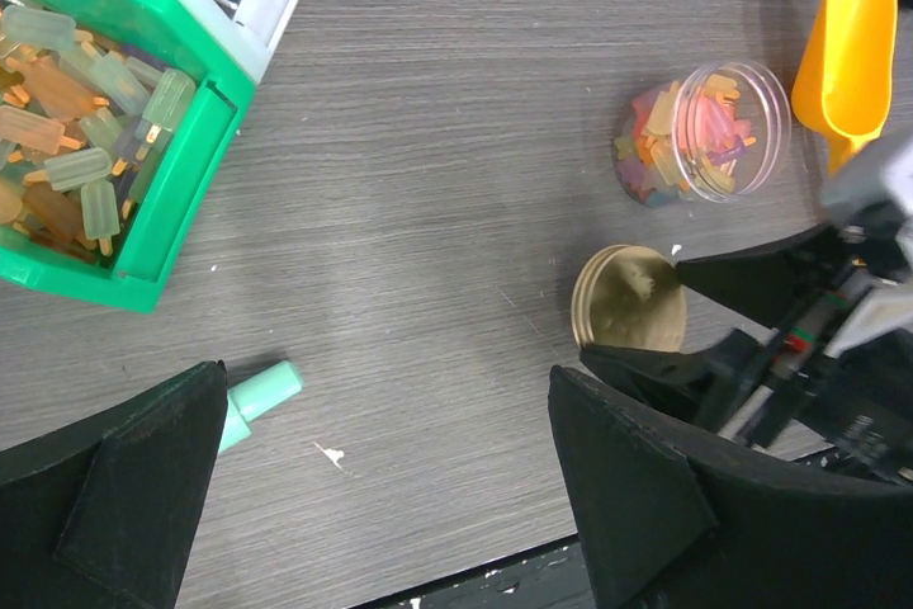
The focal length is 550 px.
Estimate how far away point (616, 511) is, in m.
0.105
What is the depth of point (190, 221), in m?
0.257
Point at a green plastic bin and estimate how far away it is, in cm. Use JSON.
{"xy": [143, 254], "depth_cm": 24.2}
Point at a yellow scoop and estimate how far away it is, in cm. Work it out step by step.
Pixel: (841, 91)
Endpoints: (795, 81), (890, 88)
Apparent size = √((890 - 795)² + (88 - 81)²) = 95 px
True size ≈ 6.6 cm
Distance from the camera = focal length · true size / apparent size = 550 · 6.6 / 95 = 38.2 cm
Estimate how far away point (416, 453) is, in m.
0.341
